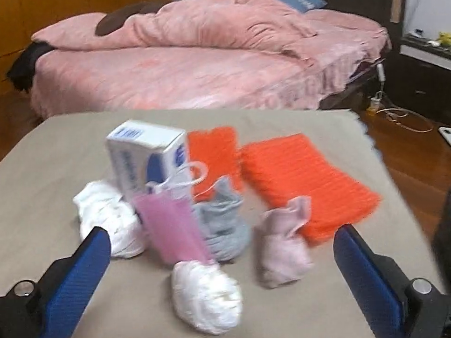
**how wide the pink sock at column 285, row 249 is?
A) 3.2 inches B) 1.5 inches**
B)

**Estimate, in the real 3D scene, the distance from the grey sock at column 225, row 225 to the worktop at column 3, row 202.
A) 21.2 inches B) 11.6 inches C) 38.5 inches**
B)

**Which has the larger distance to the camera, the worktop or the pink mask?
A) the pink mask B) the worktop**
B)

